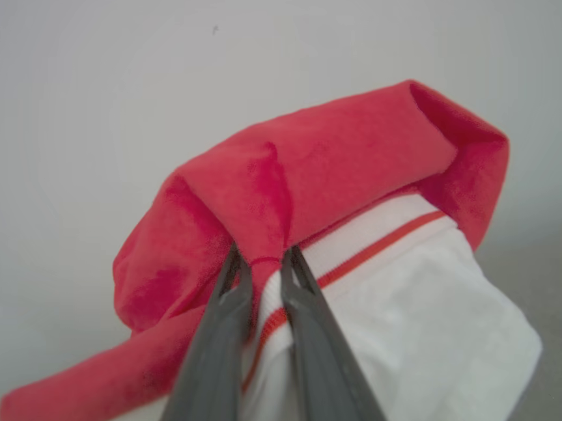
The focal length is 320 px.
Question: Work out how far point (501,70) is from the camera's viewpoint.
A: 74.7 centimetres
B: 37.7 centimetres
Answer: B

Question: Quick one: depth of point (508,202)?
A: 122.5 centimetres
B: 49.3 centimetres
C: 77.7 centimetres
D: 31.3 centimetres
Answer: B

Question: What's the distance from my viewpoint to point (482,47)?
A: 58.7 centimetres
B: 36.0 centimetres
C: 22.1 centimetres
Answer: B

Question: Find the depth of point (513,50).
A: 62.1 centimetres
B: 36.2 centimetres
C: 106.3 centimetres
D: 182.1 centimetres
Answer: B

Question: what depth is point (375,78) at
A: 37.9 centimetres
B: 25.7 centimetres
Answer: A

